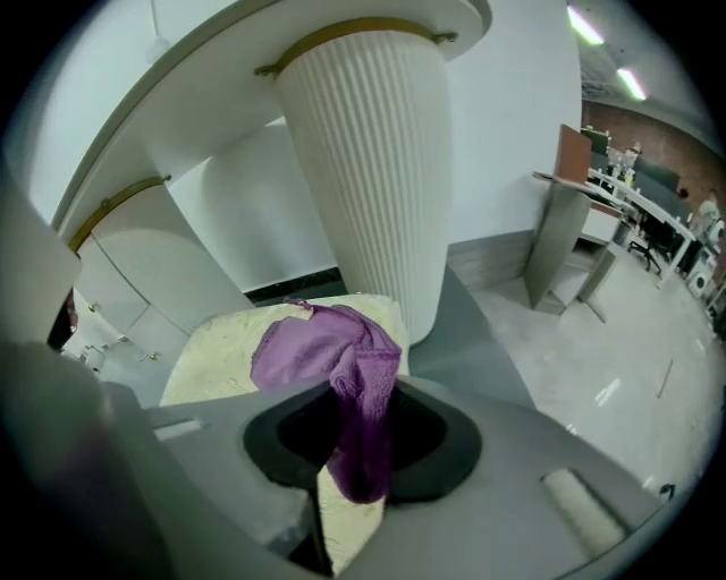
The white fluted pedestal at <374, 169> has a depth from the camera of 19 centimeters.
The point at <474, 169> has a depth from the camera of 56 centimeters.
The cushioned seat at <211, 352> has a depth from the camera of 17 centimeters.
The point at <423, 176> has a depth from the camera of 20 centimeters.
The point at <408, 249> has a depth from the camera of 29 centimeters.
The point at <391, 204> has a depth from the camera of 23 centimeters.
